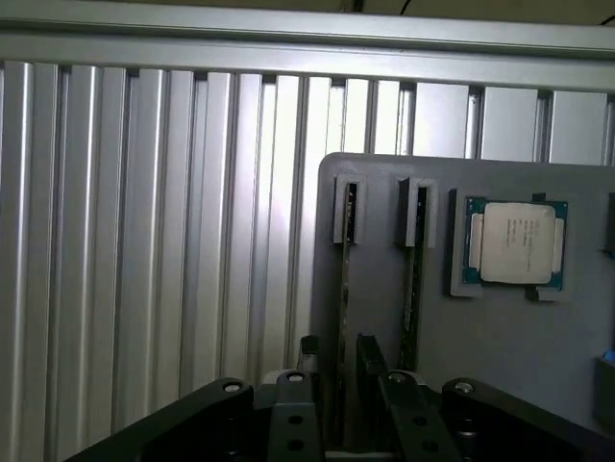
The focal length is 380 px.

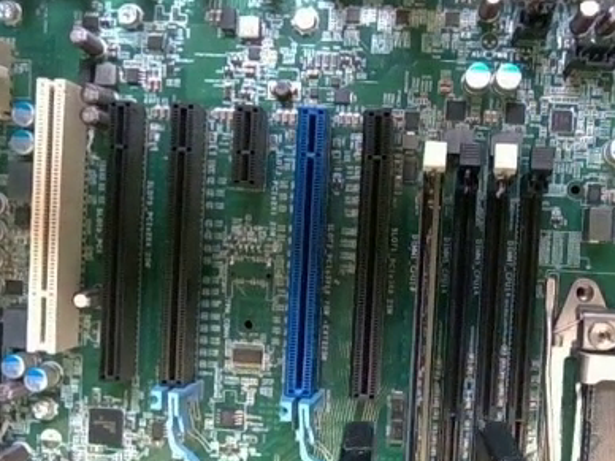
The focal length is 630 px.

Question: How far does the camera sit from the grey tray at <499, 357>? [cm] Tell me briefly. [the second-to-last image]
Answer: Close to 21.2 centimeters.

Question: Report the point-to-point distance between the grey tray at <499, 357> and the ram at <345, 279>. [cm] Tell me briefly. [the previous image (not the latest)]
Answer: approx 10.1 centimeters

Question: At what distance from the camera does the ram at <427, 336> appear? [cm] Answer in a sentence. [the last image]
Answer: That's 19.3 centimeters.

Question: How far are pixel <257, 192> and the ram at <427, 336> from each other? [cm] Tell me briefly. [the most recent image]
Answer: Straight line: 7.2 centimeters.

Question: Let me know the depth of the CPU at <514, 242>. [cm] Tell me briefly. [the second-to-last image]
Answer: Roughly 19.6 centimeters from the viewpoint.

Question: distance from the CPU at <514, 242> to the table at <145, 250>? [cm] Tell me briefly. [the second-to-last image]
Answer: ~20.5 centimeters

